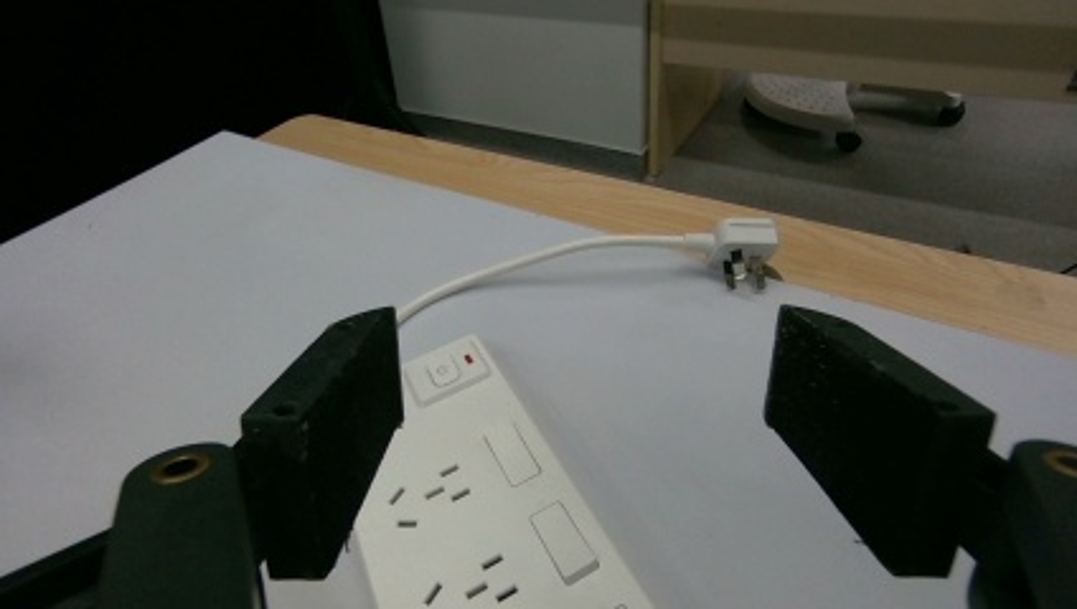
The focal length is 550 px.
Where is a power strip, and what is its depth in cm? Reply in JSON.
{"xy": [481, 534], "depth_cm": 20.9}
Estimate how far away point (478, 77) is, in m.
1.667
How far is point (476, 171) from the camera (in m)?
0.505
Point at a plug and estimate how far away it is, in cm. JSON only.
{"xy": [745, 234], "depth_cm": 31.3}
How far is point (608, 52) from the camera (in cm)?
141.5
